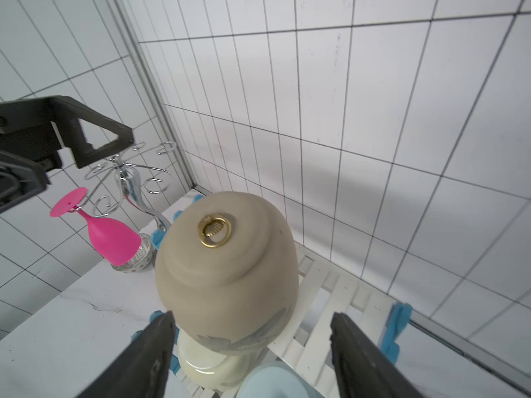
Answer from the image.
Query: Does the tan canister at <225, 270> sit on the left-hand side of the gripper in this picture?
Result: Yes.
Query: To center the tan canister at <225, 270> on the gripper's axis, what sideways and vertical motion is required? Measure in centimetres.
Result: Left: 1.9 centimetres / down: 2.5 centimetres.
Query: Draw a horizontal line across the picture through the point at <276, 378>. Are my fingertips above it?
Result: Yes.
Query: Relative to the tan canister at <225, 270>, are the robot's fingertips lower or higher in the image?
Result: Lower.
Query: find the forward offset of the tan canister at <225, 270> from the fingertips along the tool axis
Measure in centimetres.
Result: 5.8 centimetres.
